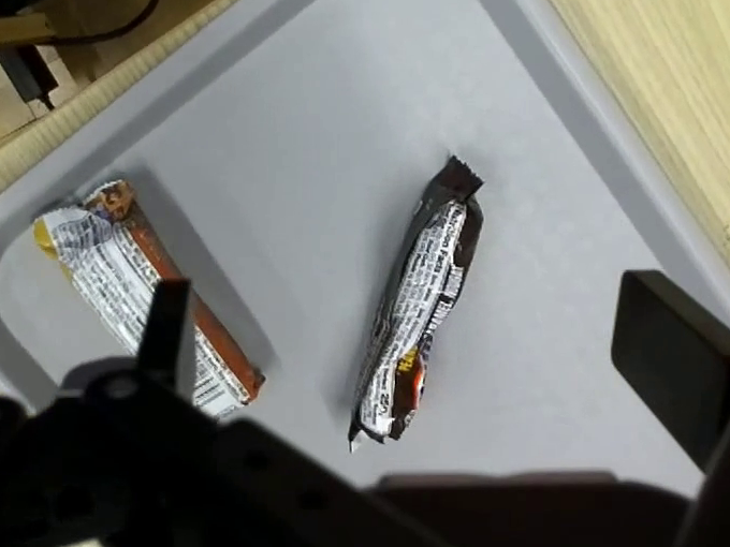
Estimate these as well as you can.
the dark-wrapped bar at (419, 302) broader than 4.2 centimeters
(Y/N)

N

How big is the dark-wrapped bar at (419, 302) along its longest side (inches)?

Roughly 5.1 inches at its longest.

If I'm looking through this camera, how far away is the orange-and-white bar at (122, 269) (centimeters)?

I'd say 34.1 centimeters.

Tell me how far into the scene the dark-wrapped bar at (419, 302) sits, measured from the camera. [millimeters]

Estimated at 344 millimeters.

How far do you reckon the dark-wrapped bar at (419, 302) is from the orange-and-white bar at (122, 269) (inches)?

It comes to 5.1 inches.

